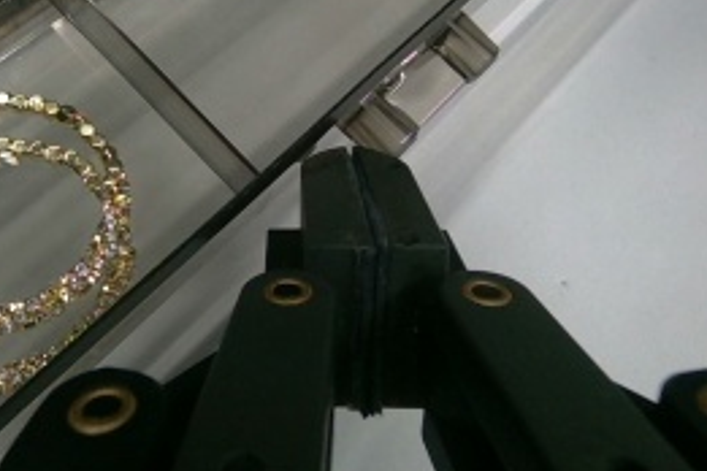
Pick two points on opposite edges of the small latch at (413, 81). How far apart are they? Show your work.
Real size ~ 1.5 cm
Edge pixels: (399, 67), (439, 107)
Size in the image = sqrt((439 - 399)**2 + (107 - 67)**2) = 57 px
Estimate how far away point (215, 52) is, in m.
0.15
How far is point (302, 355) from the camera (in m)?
0.06
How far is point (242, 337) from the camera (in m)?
0.06
